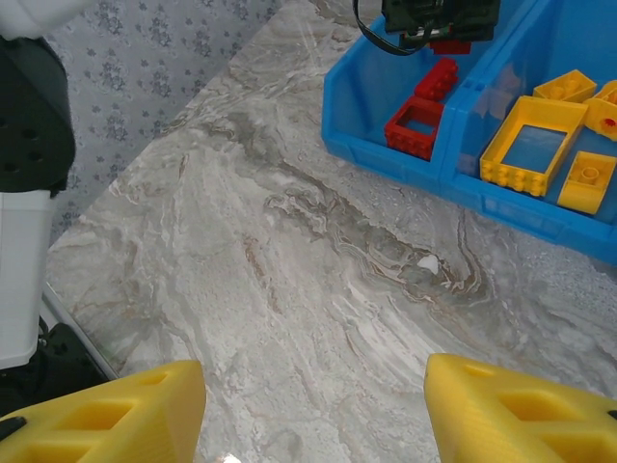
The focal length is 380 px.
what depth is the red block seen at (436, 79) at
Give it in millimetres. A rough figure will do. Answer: 456 millimetres
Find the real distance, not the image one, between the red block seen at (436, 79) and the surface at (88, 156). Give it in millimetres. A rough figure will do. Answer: 571 millimetres
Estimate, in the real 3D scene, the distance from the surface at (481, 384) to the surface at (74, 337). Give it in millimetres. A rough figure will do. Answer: 527 millimetres
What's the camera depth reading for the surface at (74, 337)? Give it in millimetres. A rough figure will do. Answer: 471 millimetres
